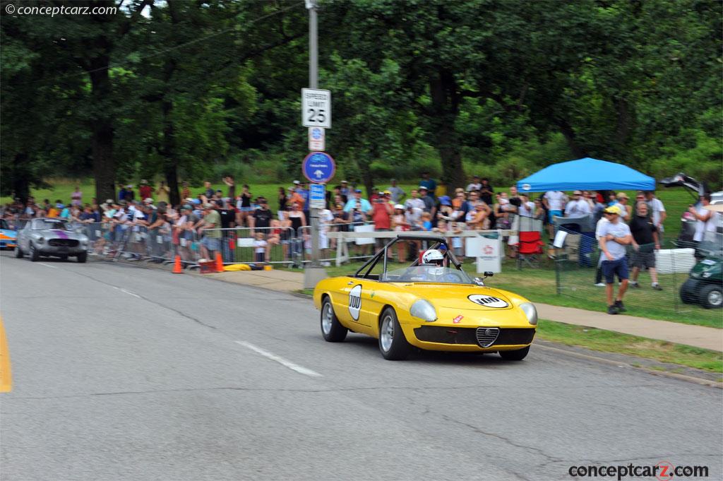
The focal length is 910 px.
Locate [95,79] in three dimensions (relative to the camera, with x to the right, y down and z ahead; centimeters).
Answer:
(-1122, -680, 3825)

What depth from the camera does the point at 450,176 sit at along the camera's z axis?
31172 mm

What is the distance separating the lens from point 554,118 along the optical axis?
32250 millimetres

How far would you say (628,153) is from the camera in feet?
105

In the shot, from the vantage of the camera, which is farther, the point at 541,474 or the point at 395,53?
the point at 395,53

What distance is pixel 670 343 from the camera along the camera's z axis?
481 inches

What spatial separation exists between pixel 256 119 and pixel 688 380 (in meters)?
49.6

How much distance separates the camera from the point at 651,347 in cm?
1209

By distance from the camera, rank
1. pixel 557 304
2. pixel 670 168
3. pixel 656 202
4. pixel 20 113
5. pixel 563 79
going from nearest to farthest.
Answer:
pixel 557 304, pixel 656 202, pixel 563 79, pixel 20 113, pixel 670 168

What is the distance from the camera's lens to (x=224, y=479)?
225 inches

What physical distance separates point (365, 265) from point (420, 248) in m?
9.50

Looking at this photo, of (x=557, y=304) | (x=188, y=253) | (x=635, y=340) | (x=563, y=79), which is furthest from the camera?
(x=563, y=79)

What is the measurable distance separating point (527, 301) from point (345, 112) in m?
17.9

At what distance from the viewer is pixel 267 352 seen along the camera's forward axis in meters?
11.1

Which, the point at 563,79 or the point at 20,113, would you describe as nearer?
the point at 563,79

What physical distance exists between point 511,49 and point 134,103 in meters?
15.9

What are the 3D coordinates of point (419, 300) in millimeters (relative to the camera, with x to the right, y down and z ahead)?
(671, 700, 10570)

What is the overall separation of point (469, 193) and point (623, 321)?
992 centimetres

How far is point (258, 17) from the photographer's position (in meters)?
35.4

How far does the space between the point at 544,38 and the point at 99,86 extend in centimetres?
1954

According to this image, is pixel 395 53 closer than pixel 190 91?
Yes

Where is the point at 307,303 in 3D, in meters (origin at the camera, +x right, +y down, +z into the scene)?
(-1.06, 1.23, 17.80)

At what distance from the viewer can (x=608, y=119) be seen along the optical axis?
115 feet
